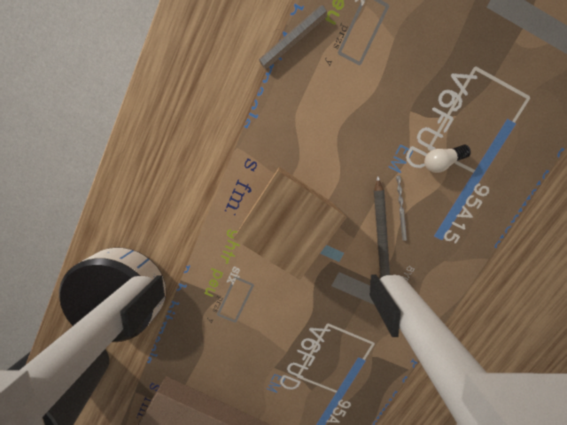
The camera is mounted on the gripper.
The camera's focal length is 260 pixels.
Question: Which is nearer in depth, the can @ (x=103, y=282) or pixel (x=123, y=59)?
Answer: The can @ (x=103, y=282) is the nearer one.

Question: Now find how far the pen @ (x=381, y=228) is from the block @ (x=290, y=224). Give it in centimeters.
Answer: They're about 10 centimeters apart.

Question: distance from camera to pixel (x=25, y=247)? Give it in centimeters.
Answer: Looks like 91 centimeters.

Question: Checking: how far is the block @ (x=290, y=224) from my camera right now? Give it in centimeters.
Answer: About 19 centimeters.

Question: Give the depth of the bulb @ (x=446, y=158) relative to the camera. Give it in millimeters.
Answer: Close to 218 millimeters.

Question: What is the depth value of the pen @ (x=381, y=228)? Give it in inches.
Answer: It's about 10 inches away.

